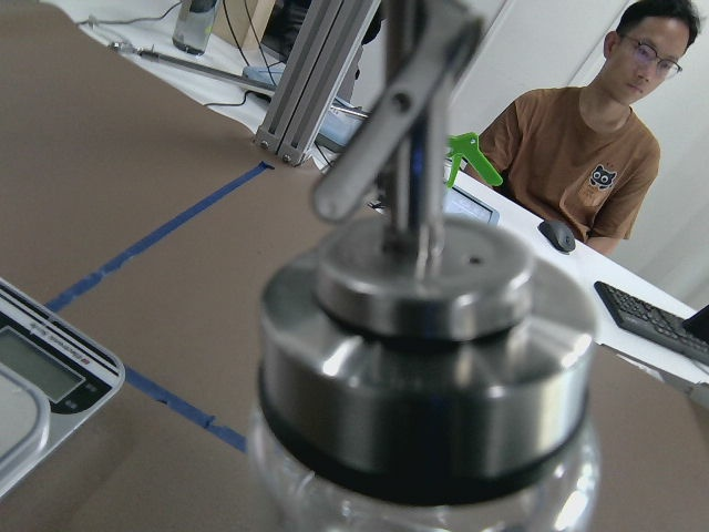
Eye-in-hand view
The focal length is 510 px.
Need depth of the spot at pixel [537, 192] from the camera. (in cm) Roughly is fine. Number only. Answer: 149
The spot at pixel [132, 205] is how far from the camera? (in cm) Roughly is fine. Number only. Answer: 45
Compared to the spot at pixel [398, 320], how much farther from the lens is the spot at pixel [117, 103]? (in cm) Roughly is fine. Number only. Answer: 41
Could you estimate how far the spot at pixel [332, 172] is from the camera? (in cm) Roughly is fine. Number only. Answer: 16
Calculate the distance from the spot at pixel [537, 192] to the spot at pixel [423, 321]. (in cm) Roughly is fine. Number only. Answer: 144
